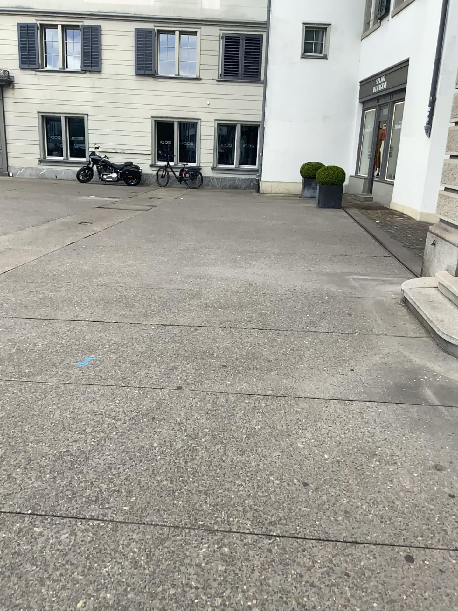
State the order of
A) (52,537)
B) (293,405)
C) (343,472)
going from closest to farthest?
(52,537) < (343,472) < (293,405)

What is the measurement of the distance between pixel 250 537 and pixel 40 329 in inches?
103

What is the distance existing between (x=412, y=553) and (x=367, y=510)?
9.6 inches

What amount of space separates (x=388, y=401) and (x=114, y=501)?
1668 mm

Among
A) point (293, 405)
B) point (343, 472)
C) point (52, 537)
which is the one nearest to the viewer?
point (52, 537)

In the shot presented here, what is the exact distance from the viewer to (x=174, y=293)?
195 inches

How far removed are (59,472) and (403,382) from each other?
2091 mm

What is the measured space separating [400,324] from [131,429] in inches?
99.8

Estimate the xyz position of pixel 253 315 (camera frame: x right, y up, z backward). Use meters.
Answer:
(0.21, -0.14, -4.37)

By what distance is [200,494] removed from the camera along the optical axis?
2.11 metres

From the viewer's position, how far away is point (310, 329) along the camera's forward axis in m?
4.04

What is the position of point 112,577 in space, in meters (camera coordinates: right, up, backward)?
(-0.38, -0.92, -1.68)

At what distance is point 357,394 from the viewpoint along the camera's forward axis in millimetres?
3018

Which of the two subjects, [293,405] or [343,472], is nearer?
[343,472]

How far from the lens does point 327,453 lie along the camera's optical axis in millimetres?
2408

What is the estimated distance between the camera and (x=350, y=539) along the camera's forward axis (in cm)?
188

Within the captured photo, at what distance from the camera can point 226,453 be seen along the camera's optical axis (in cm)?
239

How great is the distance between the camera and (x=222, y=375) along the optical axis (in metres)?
3.23

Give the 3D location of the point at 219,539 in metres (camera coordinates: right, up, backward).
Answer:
(-0.03, -0.89, -1.87)

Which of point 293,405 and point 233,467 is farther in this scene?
point 293,405

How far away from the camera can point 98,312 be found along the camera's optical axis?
434 cm

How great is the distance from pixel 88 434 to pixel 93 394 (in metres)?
0.44
